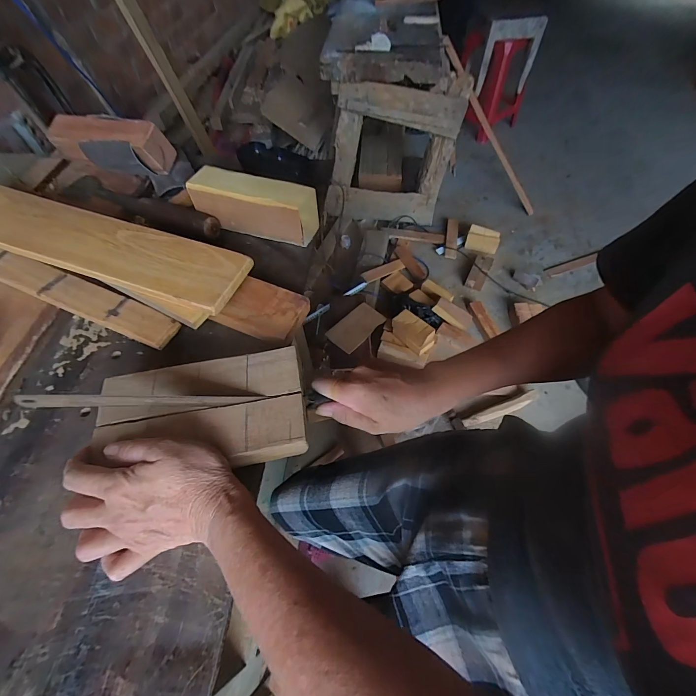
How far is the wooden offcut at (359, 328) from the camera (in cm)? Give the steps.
Edges: (335, 345), (376, 310)
Physical span: about 19.3 cm
Span in the image = sqrt((376 - 335)^2 + (345 - 310)^2) = 54 px
Focal length: about 330 px
Distance = focal length * physical span / span in the image = 330 * 19.3 / 54 = 117.9 cm
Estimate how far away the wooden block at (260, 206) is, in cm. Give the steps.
Edges: (187, 191), (319, 218)
Physical span: about 18.6 cm
Span in the image = sqrt((319 - 187)^2 + (218 - 191)^2) = 135 px
Distance = focal length * physical span / span in the image = 330 * 18.6 / 135 = 45.5 cm
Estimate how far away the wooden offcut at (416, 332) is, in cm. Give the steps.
Edges: (393, 317), (431, 346)
Physical span: about 16.7 cm
Span in the image = sqrt((431 - 393)^2 + (346 - 317)^2) = 48 px
Distance = focal length * physical span / span in the image = 330 * 16.7 / 48 = 114.8 cm
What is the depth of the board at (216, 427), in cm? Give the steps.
Edges: (91, 438), (304, 401)
Physical span: about 19.9 cm
Span in the image = sqrt((304 - 91)^2 + (438 - 401)^2) = 216 px
Distance = focal length * physical span / span in the image = 330 * 19.9 / 216 = 30.4 cm
